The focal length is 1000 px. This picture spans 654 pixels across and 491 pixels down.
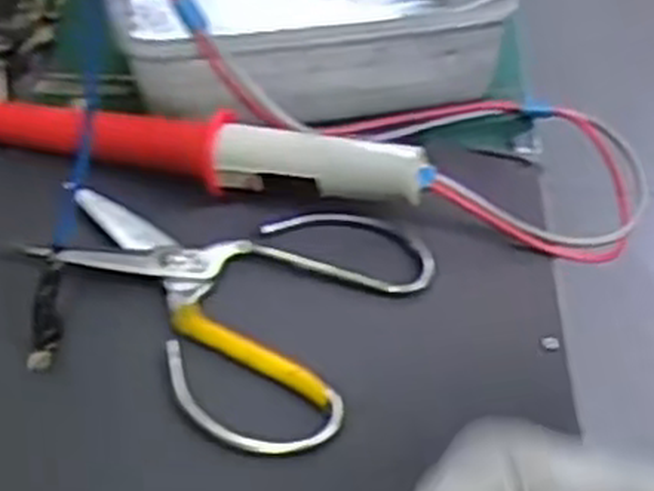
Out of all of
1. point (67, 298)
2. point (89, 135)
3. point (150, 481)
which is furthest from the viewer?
point (89, 135)

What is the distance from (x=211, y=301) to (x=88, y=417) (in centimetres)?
8.0

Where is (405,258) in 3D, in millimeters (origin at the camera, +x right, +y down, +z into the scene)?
(40, 7, 511)

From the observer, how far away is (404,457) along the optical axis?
43.0 cm

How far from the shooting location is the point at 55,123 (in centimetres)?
54.7

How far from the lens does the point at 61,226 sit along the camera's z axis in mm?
535

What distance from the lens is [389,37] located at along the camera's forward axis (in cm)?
55.7

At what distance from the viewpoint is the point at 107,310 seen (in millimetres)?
488

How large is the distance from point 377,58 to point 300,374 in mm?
202

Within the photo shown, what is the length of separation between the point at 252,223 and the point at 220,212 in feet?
0.064

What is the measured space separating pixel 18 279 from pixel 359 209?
172 mm

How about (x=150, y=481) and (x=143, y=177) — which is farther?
(x=143, y=177)

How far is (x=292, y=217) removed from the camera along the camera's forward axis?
0.529 metres

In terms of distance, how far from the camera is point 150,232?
51.9 cm

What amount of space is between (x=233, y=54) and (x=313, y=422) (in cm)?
20.9

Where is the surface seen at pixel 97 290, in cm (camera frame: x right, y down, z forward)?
(-10.9, 2.2, 49.5)

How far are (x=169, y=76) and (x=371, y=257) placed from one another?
14.9 centimetres

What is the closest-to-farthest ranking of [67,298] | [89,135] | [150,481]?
[150,481]
[67,298]
[89,135]

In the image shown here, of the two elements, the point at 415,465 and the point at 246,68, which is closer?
the point at 415,465

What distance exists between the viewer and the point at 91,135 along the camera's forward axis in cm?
54.3

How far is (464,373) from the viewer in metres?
0.462

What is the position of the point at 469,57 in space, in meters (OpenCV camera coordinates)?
(0.082, -0.109, 0.581)
